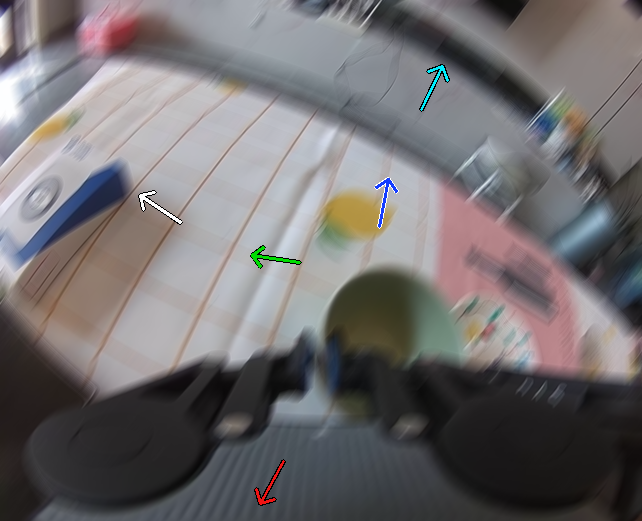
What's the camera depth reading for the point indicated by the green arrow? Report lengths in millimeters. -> 205
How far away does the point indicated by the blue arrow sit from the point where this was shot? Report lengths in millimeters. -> 293
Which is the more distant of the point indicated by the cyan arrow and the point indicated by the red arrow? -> point indicated by the cyan arrow
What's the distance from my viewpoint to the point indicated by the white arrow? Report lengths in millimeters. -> 196
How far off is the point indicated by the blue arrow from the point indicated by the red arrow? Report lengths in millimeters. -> 296
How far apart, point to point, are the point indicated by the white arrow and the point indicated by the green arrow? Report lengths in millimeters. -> 103
